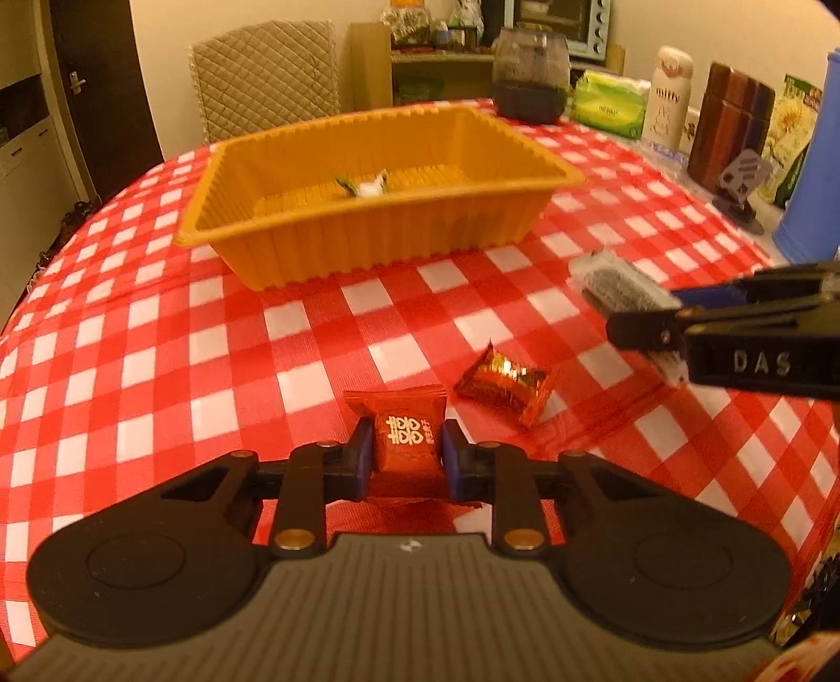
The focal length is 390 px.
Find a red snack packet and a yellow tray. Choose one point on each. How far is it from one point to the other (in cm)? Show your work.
Red snack packet: pixel (500, 382), depth: about 18.9 cm
Yellow tray: pixel (284, 226), depth: about 21.5 cm
Gap in the image plane: about 14.6 cm
Depth gap = 21.5 - 18.9 = 2.6 cm
Distance = sqrt(gap in the image plane^2 + depth gap^2) = sqrt(14.6^2 + 2.6^2) = 14.8 cm
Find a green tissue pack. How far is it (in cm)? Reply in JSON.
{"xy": [608, 103], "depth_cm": 53.9}
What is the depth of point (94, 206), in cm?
212.7
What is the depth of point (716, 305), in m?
0.15
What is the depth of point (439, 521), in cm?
15.7
